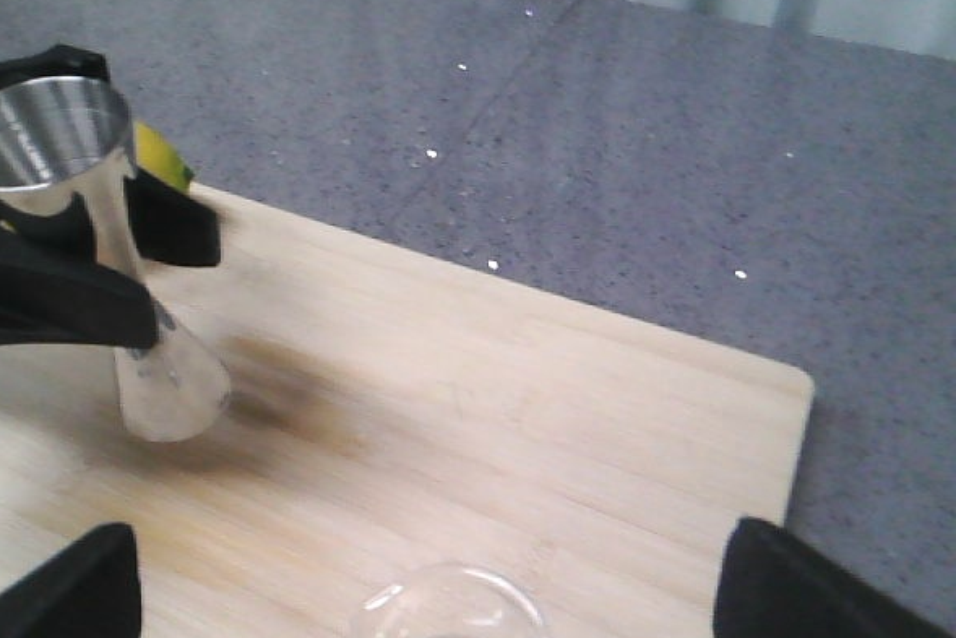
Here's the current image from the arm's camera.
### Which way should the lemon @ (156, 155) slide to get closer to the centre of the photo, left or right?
right

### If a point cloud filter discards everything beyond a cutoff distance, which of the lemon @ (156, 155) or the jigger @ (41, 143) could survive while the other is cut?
the jigger

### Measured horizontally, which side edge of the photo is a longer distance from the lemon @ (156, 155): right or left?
right

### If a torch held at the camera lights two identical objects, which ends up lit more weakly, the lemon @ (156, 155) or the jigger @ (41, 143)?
the lemon

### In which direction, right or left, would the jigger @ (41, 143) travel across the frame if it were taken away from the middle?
left

